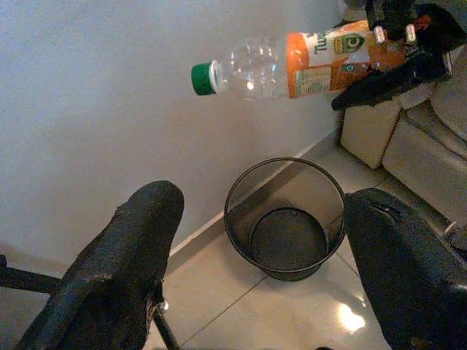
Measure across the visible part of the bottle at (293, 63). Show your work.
Physical size ~ 17.5 cm
Opposite edges: (191, 80), (405, 46)
Size in the image = sqrt((405 - 191)**2 + (80 - 46)**2) = 217 px
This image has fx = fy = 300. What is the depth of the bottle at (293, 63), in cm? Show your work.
Depth = focal length * physical size / size in the image = 300 * 17.5 / 217 = 24.2 cm
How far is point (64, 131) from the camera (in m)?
0.390
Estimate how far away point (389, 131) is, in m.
0.752
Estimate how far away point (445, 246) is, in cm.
6.7
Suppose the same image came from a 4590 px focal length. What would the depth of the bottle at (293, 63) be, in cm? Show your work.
Depth = focal length * physical size / size in the image = 4590 * 17.5 / 217 = 370.2 cm
